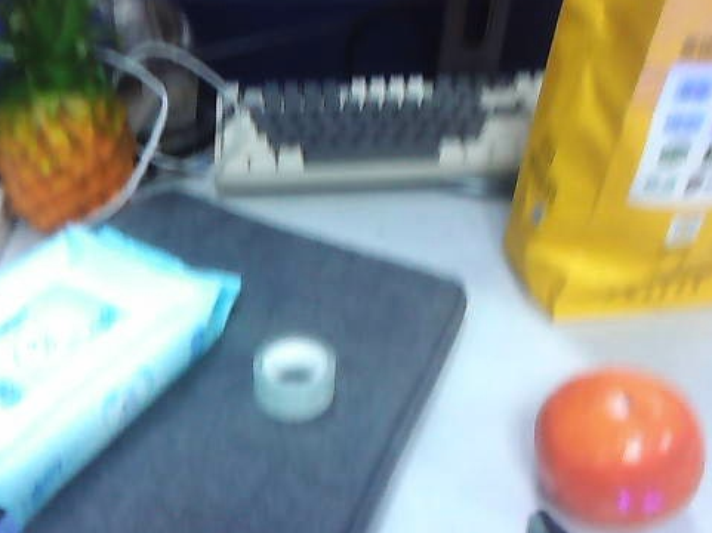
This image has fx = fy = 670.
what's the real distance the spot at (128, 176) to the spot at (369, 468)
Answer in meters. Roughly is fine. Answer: 0.31 m
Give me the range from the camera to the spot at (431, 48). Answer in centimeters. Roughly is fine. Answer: 68 cm
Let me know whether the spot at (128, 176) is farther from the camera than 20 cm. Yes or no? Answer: Yes
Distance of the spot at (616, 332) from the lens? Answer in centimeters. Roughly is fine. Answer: 47 cm
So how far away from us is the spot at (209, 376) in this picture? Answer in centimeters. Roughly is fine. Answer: 38 cm
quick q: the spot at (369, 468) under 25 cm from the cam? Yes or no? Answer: No
